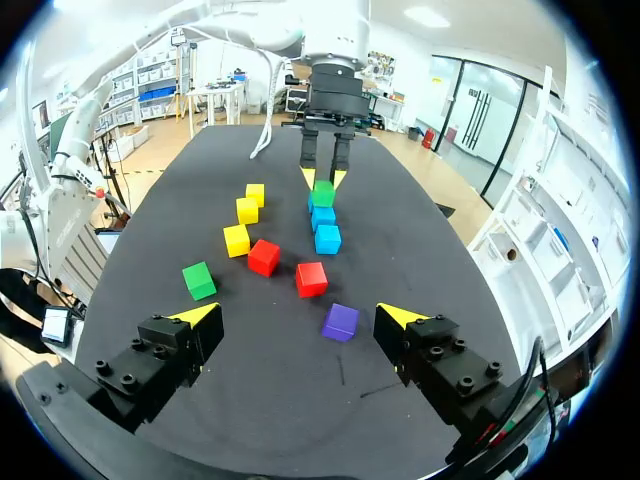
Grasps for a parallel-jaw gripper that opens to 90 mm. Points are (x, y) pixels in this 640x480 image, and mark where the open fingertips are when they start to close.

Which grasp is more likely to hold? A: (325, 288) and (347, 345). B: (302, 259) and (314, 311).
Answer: B

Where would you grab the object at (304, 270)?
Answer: [[288, 285], [328, 281]]

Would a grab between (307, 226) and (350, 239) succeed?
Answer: No

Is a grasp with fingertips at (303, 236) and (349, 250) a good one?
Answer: Yes

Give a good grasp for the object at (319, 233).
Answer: [[307, 242], [342, 244]]

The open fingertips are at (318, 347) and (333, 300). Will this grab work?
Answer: Yes

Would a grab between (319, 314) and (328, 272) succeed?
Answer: No

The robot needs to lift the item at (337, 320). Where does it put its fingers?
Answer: [[315, 319], [358, 332]]

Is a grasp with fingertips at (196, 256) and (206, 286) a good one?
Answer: No

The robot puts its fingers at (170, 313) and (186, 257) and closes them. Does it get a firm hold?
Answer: No

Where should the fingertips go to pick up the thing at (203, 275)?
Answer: [[183, 293], [220, 278]]

